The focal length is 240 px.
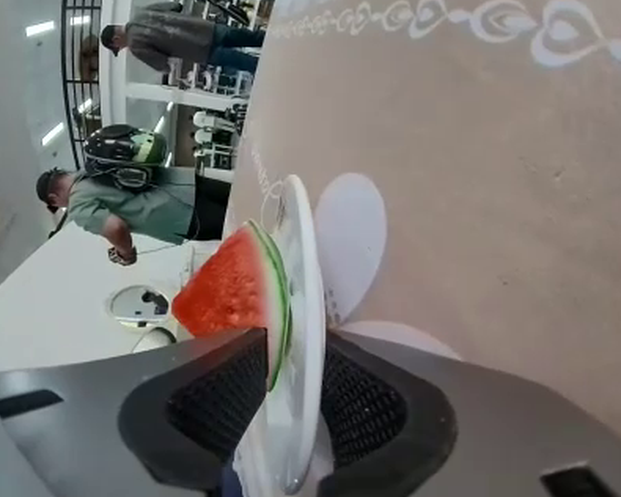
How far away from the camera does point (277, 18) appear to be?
0.21 metres

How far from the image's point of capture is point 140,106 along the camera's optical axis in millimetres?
3674

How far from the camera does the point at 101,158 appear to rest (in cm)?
80.3

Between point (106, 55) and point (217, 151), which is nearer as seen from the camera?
point (106, 55)

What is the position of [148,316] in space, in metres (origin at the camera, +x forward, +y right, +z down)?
(1.925, -1.478, 0.678)

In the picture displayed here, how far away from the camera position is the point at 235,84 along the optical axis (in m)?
3.70

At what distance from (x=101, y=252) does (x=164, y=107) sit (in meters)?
5.63

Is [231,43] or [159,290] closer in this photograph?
[231,43]

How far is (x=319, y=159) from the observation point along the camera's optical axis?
0.14 m

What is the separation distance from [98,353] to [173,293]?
34.90 inches

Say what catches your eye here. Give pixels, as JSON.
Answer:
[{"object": "plate", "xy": [301, 293]}, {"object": "watermelon", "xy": [230, 287]}]

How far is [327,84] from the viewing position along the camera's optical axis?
12.3cm

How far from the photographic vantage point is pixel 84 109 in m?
2.89

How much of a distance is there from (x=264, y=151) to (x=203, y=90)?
439.9cm

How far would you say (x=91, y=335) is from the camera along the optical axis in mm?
1599

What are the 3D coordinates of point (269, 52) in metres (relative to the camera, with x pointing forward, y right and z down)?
(0.235, -0.047, -0.242)

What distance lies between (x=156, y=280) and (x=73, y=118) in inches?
162.84

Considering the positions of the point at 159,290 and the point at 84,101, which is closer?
the point at 159,290
